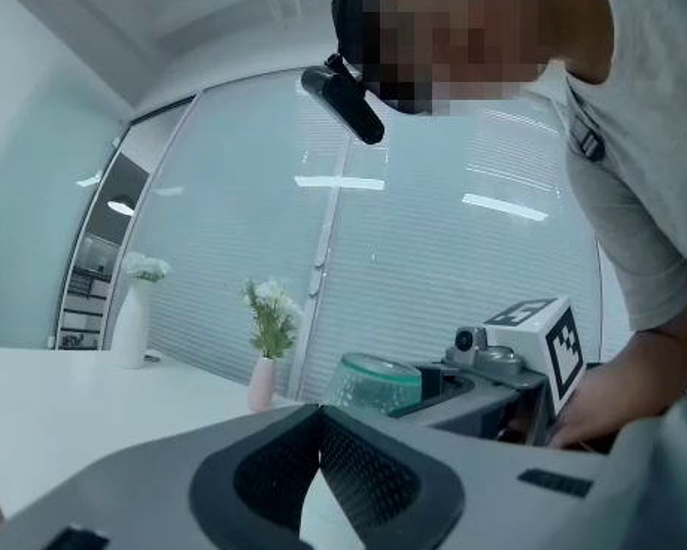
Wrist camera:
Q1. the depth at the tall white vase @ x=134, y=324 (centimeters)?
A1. 44 cm.

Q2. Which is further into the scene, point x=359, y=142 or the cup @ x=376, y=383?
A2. Point x=359, y=142.

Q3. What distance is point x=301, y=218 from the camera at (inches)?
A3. 31 in.

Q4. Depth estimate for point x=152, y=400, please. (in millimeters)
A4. 367 mm.

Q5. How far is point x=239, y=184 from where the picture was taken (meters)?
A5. 0.88 m.

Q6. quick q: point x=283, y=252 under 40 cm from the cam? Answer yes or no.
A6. No.

